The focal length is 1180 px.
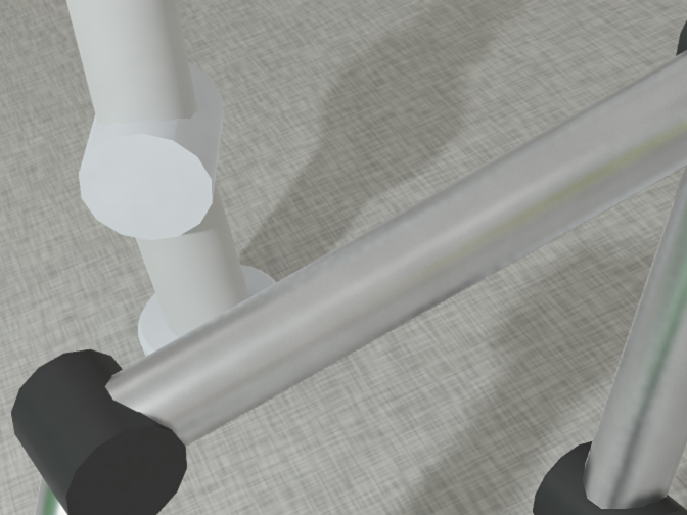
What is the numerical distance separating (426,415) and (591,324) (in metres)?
0.148

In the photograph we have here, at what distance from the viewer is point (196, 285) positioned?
0.869 meters

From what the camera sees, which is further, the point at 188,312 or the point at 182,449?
the point at 188,312

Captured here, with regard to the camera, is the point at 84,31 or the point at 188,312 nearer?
the point at 84,31

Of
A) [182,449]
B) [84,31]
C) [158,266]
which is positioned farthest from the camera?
[158,266]

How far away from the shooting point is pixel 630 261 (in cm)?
94.7

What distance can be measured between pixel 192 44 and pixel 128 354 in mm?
484

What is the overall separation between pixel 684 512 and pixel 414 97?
2.099 ft

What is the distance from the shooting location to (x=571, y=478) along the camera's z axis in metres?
0.627

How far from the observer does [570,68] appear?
3.817 feet

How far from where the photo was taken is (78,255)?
3.513ft

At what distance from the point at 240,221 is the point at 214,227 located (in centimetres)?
21.7

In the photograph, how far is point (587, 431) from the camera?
826 millimetres

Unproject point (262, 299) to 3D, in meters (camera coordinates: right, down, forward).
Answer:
(-0.035, 0.018, 0.509)

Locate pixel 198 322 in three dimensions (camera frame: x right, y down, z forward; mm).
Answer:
(-110, 49, 894)

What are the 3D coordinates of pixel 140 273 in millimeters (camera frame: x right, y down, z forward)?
(-179, 14, 1037)

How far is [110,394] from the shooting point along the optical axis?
50.7cm

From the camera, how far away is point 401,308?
0.504 metres

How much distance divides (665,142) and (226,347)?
203 millimetres

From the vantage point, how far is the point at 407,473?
0.824 metres

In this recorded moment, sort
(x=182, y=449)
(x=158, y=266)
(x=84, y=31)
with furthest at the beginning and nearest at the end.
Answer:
(x=158, y=266)
(x=84, y=31)
(x=182, y=449)

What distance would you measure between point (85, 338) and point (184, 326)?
0.128 m
